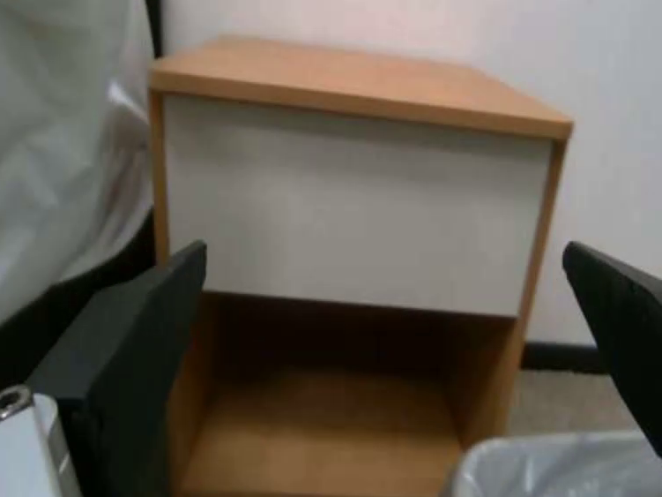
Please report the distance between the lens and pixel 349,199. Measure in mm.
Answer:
~395 mm
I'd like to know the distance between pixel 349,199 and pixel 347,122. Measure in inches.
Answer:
~2.1 in
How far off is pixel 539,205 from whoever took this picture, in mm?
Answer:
~398 mm
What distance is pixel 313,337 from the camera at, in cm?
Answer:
~75.0 cm
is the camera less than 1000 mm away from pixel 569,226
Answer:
Yes
